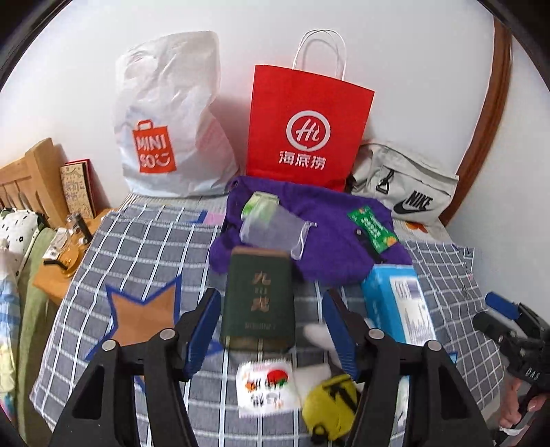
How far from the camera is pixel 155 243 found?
0.325 m

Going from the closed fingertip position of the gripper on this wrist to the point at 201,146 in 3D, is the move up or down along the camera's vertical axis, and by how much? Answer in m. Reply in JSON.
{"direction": "up", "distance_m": 0.190}

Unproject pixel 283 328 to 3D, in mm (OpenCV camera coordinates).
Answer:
(12, 92, 205)

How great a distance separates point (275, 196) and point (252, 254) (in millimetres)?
175

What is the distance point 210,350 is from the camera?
0.754 feet

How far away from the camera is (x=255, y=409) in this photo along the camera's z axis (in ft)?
0.535

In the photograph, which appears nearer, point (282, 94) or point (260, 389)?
point (260, 389)

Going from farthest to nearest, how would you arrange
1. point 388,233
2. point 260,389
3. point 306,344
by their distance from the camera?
point 388,233, point 306,344, point 260,389

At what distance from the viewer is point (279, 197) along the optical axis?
1.393ft

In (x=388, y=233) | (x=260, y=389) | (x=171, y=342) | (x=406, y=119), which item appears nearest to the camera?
(x=171, y=342)

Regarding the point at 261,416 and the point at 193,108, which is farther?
the point at 193,108

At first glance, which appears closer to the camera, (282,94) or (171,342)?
(171,342)

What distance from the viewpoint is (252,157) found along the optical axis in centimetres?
41.7

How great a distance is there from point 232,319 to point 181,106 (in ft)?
1.008

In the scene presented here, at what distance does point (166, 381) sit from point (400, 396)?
270 mm

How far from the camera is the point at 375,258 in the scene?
1.221 feet

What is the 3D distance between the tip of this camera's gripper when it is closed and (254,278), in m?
0.114

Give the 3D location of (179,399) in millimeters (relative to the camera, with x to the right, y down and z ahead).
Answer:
(-28, 49, 46)

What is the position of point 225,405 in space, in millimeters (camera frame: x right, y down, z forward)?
(-53, 190, 182)

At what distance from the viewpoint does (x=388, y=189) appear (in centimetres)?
43.6

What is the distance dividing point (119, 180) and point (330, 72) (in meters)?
0.692

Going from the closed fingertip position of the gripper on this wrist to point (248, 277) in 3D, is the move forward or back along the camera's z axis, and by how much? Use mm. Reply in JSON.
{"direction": "forward", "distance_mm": 111}

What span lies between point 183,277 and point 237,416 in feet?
0.681

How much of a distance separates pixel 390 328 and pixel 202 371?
241 millimetres

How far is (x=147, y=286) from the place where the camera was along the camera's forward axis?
0.270 m

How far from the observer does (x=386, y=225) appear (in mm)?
408

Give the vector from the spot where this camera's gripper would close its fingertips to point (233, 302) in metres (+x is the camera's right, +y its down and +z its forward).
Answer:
(-0.041, 0.034, 0.088)
